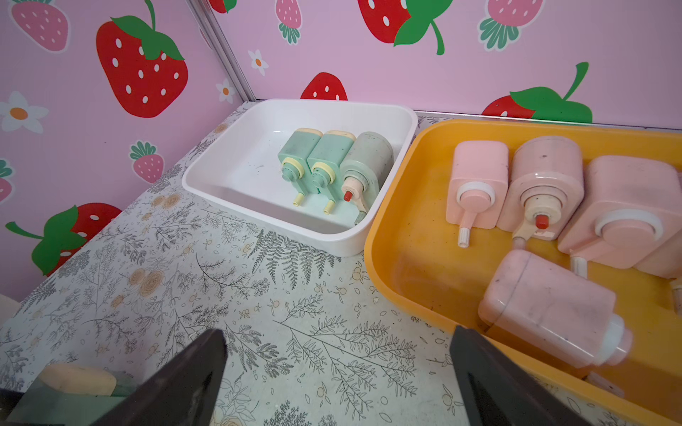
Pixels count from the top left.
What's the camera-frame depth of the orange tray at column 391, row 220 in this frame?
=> Roughly 27.7 cm from the viewpoint.
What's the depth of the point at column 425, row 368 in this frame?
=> Roughly 22.8 cm from the viewpoint.
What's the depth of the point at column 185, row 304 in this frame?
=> Roughly 34.1 cm from the viewpoint.
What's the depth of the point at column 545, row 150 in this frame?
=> Roughly 22.9 cm from the viewpoint.
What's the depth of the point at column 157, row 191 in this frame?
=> Roughly 54.1 cm from the viewpoint.
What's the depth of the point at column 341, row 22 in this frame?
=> Roughly 46.2 cm from the viewpoint.
